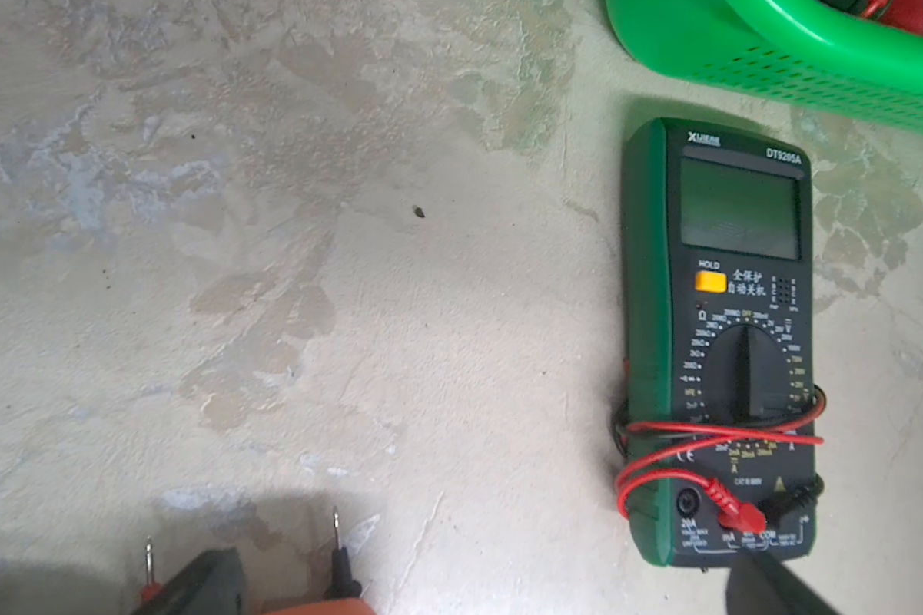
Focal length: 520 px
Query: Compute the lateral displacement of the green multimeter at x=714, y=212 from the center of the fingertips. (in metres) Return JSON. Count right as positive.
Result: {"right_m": 0.091}
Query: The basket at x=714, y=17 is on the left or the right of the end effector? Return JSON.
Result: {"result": "right"}
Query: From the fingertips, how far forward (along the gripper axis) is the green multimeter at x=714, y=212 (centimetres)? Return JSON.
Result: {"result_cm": 14.0}
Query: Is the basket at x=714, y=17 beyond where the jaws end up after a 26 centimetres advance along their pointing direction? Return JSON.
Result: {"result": false}
